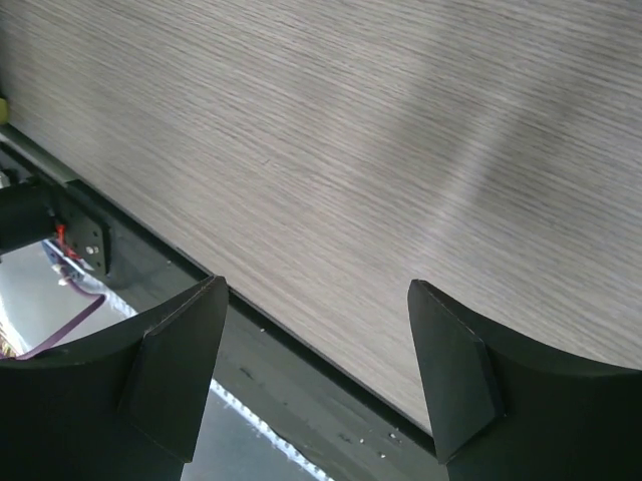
Input: Which one is more distant from the lens: the spot at (574,138) or the spot at (153,66)? Use a full sentence.
Output: Out of the spot at (574,138) and the spot at (153,66), the one further from the camera is the spot at (153,66).
Input: How much more distant than the spot at (328,239) is the spot at (110,134)? Give it in inches. Use a full sentence.
Output: From the viewpoint, the spot at (110,134) is farther than the spot at (328,239) by approximately 3.2 in.
Input: I wonder if the spot at (548,241) is further away from the camera than the spot at (292,342).
Output: No.
Input: So how far is the spot at (153,66) from the spot at (260,247)? Give it in inches. Use a full sentence.
Output: The spot at (153,66) and the spot at (260,247) sit about 5.5 in from each other.
Input: Estimate the distance that separates the spot at (574,138) and the spot at (292,342). Give it in inches. Use a full sentence.
Output: The vector from the spot at (574,138) to the spot at (292,342) has a length of 8.8 in.
Input: Next, the distance between the spot at (110,134) and the spot at (548,241). Give it in inches. Use a full sentence.
Output: Going straight from the spot at (110,134) to the spot at (548,241) covers 12.7 in.
